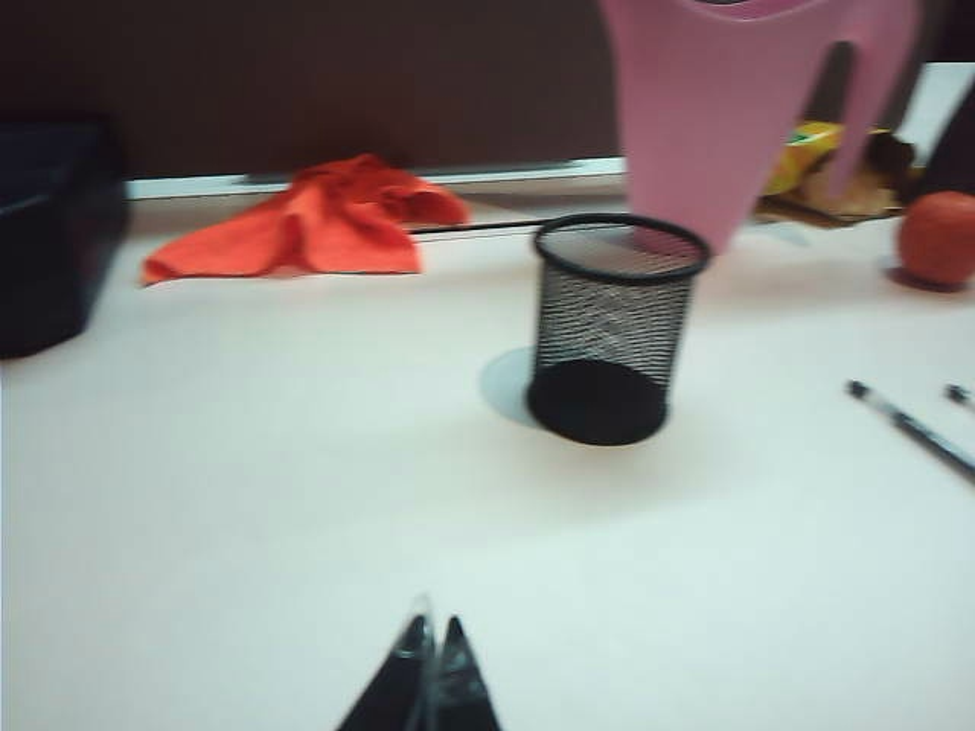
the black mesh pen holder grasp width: 7.0 cm
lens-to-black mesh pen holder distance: 31.6 cm
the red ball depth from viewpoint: 52.7 cm
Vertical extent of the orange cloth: 4.1 cm
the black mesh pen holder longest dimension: 12.4 cm
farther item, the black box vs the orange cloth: The orange cloth
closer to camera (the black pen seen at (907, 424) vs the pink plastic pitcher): The black pen
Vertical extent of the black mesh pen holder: 9.6 cm
